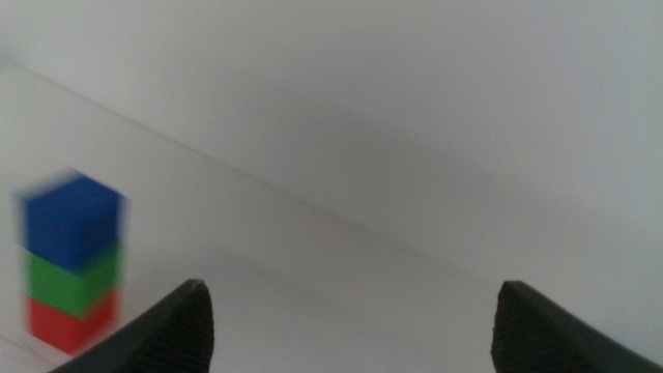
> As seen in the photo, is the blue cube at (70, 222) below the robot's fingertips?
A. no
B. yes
A.
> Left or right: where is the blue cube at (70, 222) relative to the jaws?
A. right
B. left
B.
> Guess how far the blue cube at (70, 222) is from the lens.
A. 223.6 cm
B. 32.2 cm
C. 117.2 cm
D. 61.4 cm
B.
